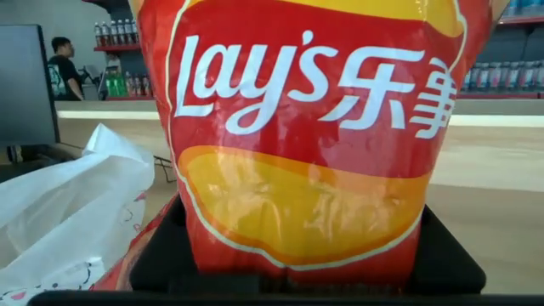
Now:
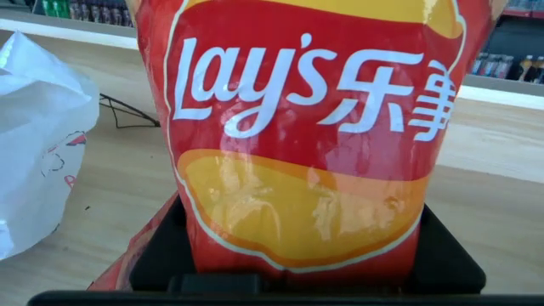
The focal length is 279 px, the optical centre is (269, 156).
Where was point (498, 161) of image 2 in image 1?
[515, 177]
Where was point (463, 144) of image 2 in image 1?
[474, 164]
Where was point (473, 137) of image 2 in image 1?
[482, 157]
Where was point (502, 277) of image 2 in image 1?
[511, 291]
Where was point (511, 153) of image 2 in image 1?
[526, 168]
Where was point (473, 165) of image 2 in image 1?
[490, 183]
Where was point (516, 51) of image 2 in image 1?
out of view
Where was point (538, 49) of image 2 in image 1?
out of view
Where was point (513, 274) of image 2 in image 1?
[523, 288]
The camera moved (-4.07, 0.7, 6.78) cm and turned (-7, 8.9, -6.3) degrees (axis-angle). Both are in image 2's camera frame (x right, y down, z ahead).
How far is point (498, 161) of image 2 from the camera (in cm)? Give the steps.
In image 1: (515, 177)
Lens distortion: small
With the camera's turn undone = (515, 177) rotated by (7, -8.9, 6.3) degrees = (444, 164)
Parallax in x = 444 - 498 = -54 px
Pixels from centre = 444 - 269 = 175 px
Depth = (focal length · move right - pixels from centre · move ahead) / parallax = (279 · (-4.07) - 175 · 6.78) / (-54) = (-1135.53 - 1186.5) / (-54) = -2322.03 / (-54) = 43.0 cm
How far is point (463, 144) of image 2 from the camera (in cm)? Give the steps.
In image 1: (474, 164)
Lens distortion: small
With the camera's turn undone = (474, 164) rotated by (7, -8.9, 6.3) degrees = (414, 149)
Parallax in x = 414 - 463 = -49 px
Pixels from centre = 414 - 269 = 145 px
Depth = (focal length · move right - pixels from centre · move ahead) / parallax = (279 · (-4.07) - 145 · 6.78) / (-49) = (-1135.53 - 983.1) / (-49) = -2118.63 / (-49) = 43.2 cm
